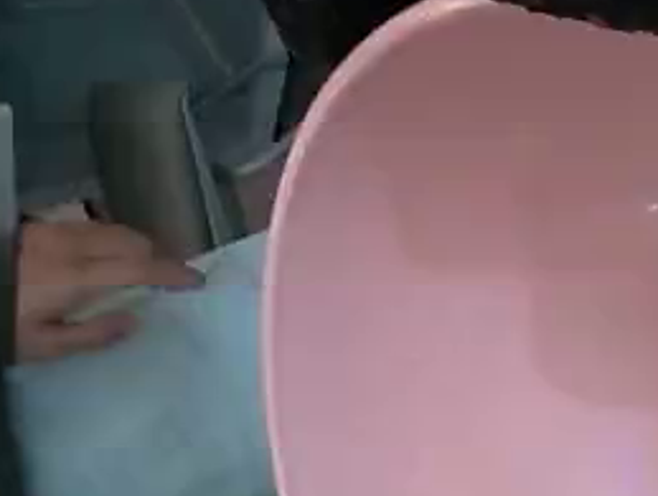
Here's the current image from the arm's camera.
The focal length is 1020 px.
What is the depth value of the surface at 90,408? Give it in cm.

62.3 cm

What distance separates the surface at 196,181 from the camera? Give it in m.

1.371 m

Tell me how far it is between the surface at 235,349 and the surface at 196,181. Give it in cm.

72.5 cm

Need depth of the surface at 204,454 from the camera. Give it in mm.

649 mm

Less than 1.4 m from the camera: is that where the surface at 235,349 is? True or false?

True

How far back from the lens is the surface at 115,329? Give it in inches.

25.4 in

